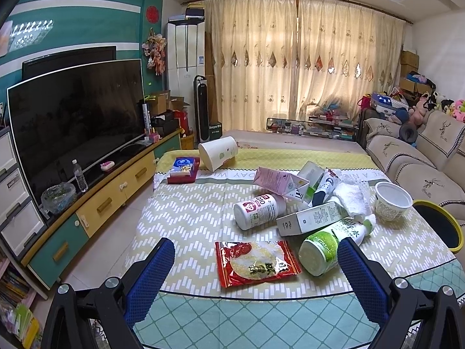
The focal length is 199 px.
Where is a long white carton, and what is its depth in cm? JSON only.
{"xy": [312, 222], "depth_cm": 27.5}
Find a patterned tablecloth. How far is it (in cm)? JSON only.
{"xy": [190, 213], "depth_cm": 38.0}
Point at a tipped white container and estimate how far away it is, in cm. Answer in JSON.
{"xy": [219, 152], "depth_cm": 49.4}
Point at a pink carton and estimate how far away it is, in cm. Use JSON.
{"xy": [281, 182], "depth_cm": 33.8}
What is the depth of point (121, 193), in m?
1.399
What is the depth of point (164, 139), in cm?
189.9
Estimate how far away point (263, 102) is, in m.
2.853
